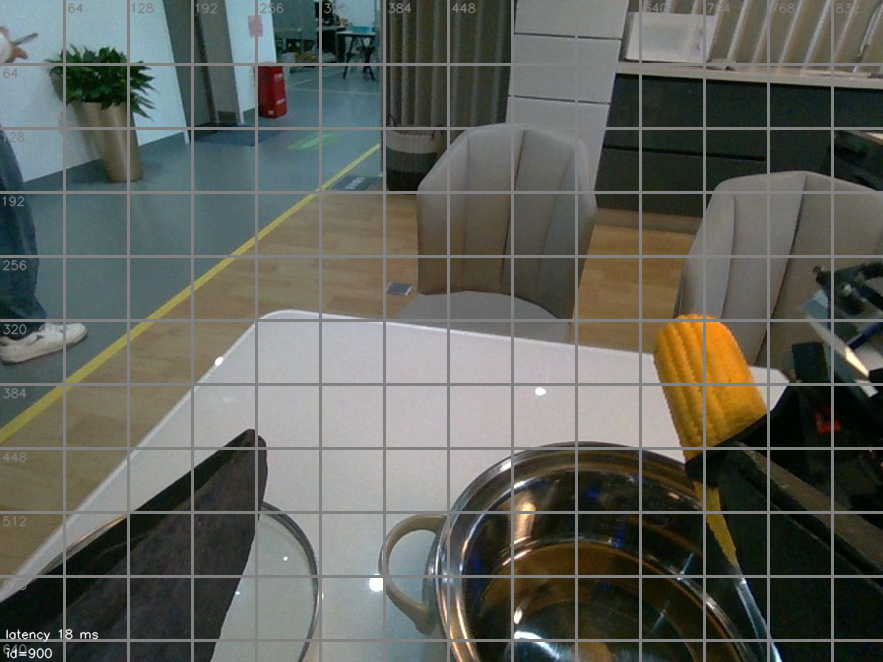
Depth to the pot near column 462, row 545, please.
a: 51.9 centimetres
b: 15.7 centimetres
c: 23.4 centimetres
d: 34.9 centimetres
d
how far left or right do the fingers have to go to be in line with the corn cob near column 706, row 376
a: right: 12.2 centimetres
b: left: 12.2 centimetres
a
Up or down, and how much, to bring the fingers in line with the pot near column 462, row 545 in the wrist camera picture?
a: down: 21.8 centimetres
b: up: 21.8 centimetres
a
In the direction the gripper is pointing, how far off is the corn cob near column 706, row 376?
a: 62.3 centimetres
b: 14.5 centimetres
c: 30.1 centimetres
b
